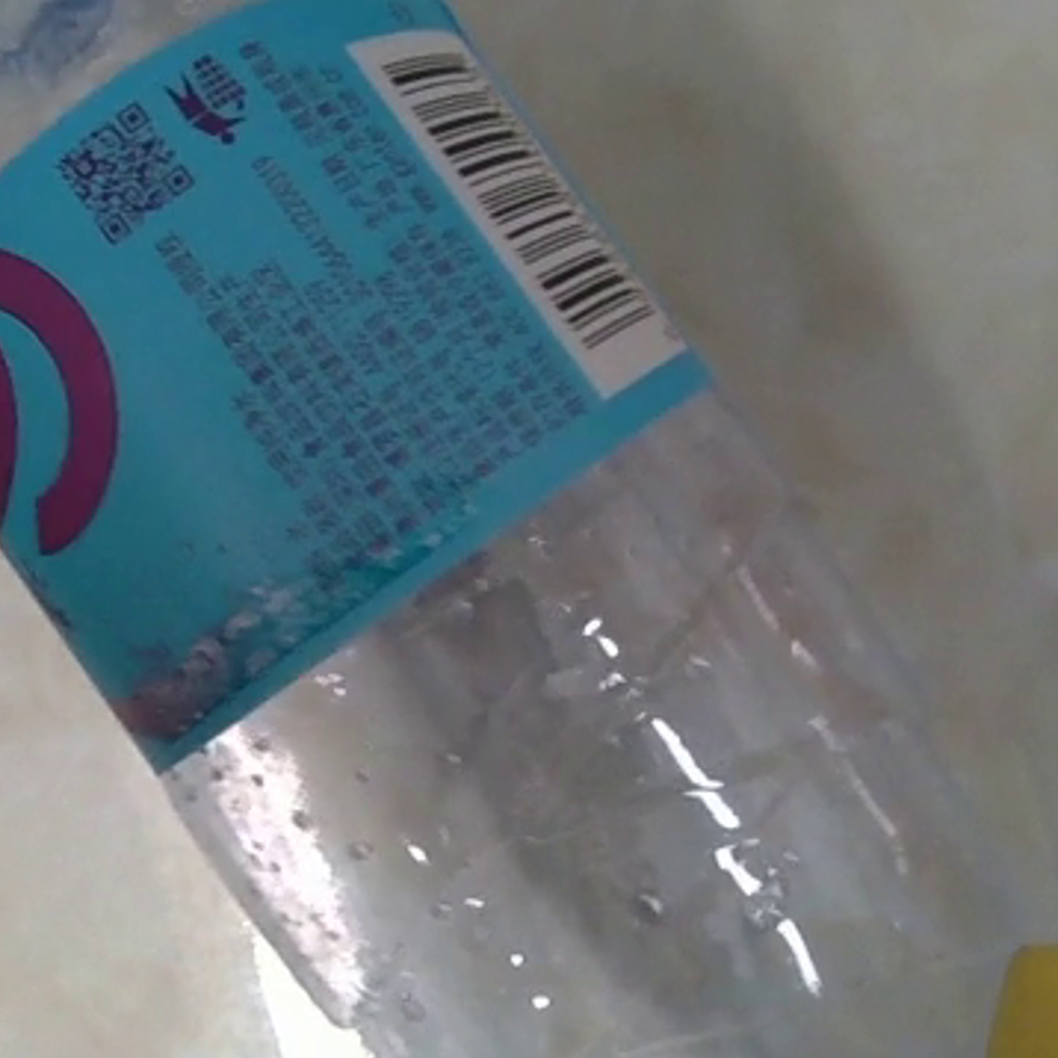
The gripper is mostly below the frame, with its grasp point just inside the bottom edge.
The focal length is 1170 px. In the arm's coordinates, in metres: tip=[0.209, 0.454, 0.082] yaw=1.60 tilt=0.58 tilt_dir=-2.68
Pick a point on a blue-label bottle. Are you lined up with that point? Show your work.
Blue-label bottle: pixel (359, 435)
Where the gripper would land: (553, 860)
Error right in the picture ≈ -0.004 m
Error up in the picture ≈ 0.046 m
Picture right, in the arm's axes = (cos(yaw), sin(yaw)) = (cos(1.60), sin(1.60)) = (-0.029, 1.000)
Picture up, in the arm's axes = (-sin(yaw), cos(yaw)) = (-1.000, -0.029)
Move = error right · picture right + error up · picture up = -0.004 · (-0.029, 1.000) + 0.046 · (-1.000, -0.029) = (-0.046, -0.005) m
Goal = tip + move = (0.209, 0.454) + (-0.046, -0.005) = (0.163, 0.449) m
Length of the move = √((-0.046)² + (-0.005)²) = 0.046 m
Lined up (within 0.02 m)? 0.046 ≥ 0.02, so no
